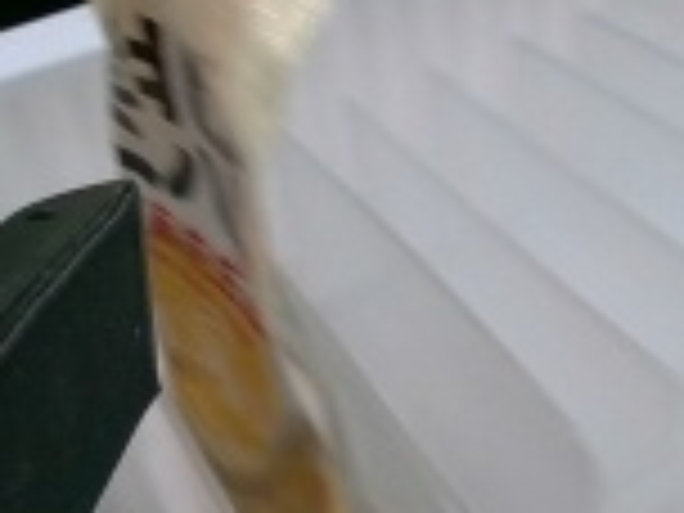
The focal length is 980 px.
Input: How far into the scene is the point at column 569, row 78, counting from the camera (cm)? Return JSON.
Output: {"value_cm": 26.5}
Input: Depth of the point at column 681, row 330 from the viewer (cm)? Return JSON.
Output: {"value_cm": 22.3}
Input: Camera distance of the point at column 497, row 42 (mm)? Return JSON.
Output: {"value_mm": 269}
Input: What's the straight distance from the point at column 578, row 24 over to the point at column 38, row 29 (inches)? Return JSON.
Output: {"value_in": 10.2}
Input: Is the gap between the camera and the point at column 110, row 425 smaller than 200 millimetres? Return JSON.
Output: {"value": true}
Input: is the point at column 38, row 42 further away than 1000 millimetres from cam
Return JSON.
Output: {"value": false}
